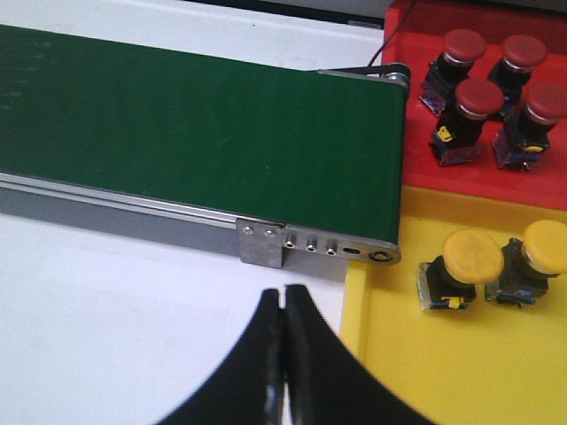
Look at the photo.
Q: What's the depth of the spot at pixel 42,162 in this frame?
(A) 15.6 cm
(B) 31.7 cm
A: (B)
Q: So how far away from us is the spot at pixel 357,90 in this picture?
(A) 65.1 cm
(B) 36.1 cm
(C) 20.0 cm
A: (B)
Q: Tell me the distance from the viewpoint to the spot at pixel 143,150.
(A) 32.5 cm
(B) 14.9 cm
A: (A)
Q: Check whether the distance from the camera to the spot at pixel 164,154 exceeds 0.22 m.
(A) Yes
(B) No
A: (A)
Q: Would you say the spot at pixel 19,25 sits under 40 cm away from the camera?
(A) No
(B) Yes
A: (A)
